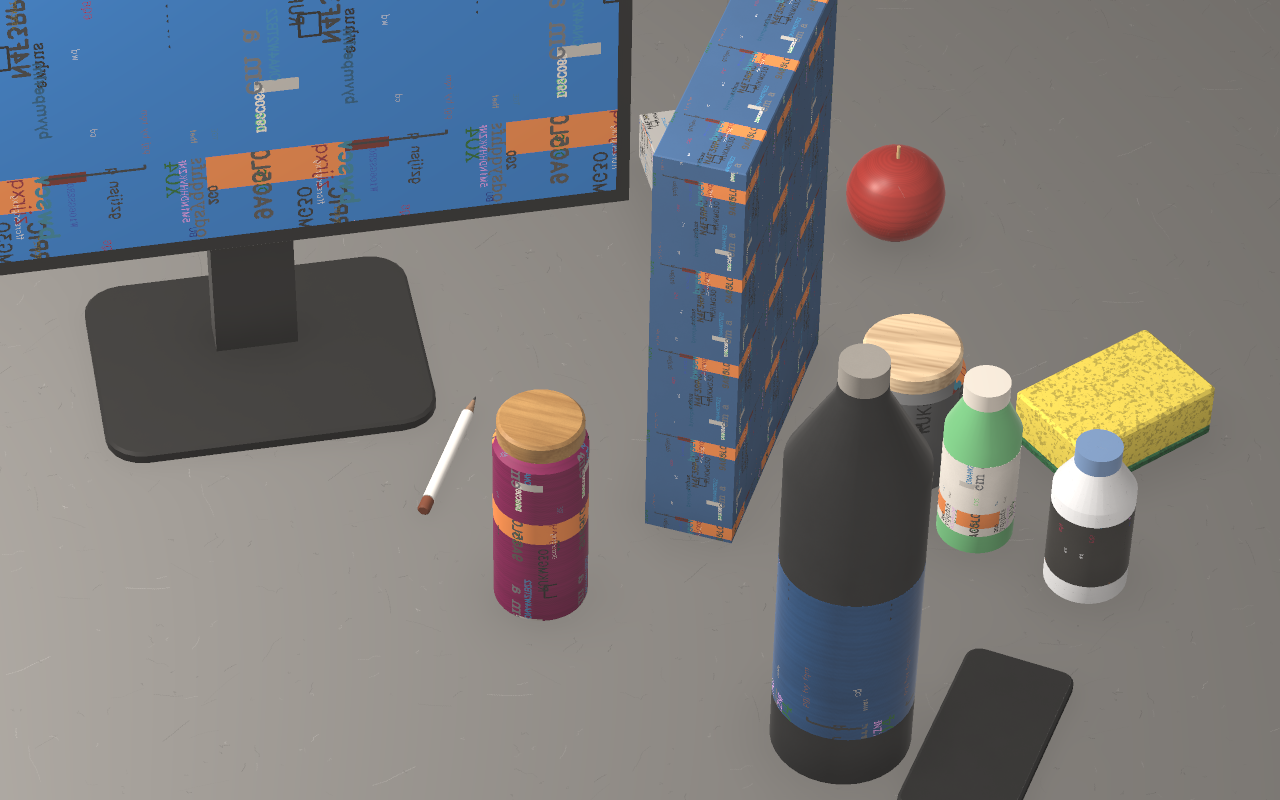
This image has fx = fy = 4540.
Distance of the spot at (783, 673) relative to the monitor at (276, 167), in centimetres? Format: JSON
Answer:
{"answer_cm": 49}
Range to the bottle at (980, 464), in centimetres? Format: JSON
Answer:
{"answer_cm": 287}
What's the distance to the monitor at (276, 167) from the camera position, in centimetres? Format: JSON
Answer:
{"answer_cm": 293}
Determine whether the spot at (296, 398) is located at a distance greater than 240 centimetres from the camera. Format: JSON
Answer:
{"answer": true}
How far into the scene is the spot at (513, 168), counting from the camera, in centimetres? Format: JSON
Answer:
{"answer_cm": 297}
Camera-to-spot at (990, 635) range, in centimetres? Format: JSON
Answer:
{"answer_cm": 287}
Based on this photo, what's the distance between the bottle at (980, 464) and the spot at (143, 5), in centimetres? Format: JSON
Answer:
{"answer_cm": 60}
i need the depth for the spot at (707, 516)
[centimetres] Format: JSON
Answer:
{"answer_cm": 292}
